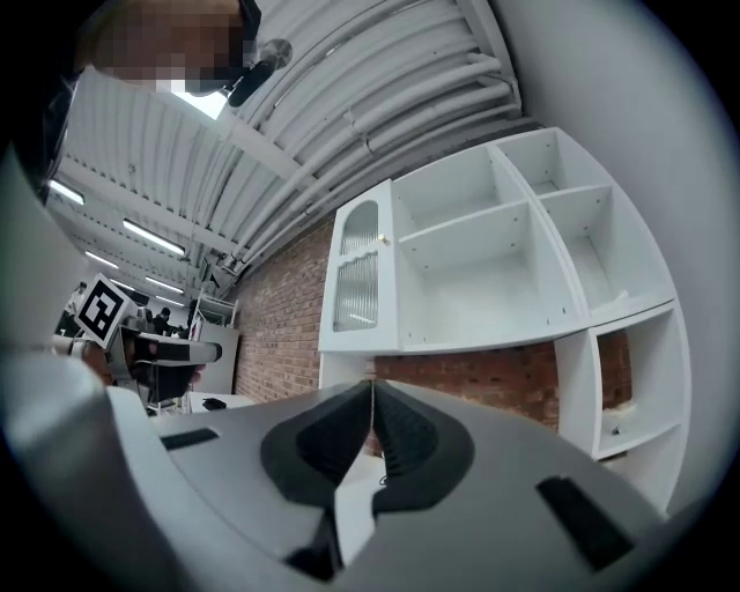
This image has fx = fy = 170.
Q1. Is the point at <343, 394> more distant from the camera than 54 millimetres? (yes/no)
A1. yes

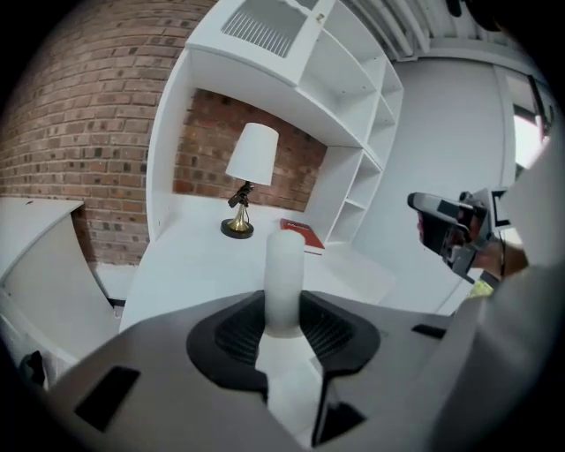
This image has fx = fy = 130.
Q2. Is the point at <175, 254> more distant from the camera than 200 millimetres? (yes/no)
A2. yes

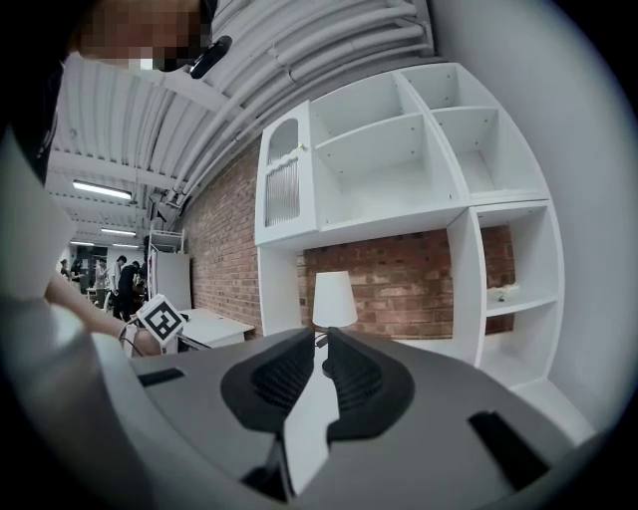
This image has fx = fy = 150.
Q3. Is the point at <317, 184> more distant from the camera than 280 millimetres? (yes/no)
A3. yes

